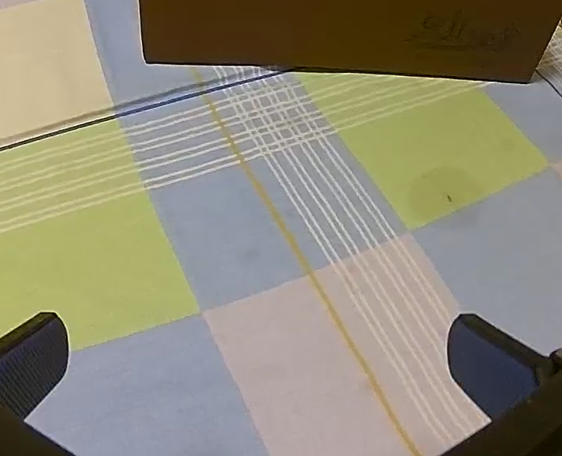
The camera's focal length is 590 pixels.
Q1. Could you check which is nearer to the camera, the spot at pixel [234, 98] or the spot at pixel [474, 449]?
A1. The spot at pixel [474, 449] is in front.

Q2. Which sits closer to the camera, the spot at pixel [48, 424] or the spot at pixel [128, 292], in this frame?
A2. The spot at pixel [48, 424], it seems.

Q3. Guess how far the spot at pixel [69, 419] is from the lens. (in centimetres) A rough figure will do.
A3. The camera is 29 cm from the spot at pixel [69, 419].

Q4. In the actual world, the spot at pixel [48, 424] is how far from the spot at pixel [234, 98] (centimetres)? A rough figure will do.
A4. About 27 cm.

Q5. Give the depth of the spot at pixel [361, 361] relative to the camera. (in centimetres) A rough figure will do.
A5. Depth: 33 cm.

